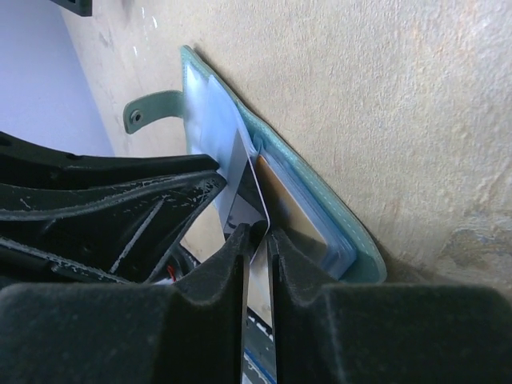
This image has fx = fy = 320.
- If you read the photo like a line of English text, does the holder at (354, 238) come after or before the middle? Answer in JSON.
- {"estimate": "after"}
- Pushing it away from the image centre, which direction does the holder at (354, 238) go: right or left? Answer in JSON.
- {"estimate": "right"}
